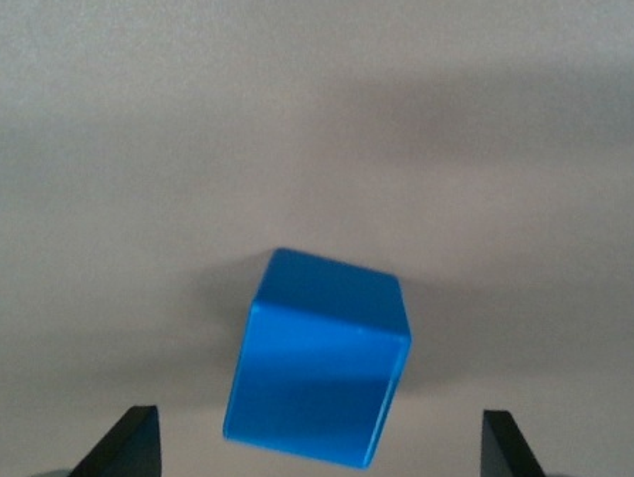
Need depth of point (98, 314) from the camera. around 220 millimetres
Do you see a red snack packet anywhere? no
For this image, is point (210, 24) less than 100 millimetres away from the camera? no
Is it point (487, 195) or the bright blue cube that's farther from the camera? point (487, 195)
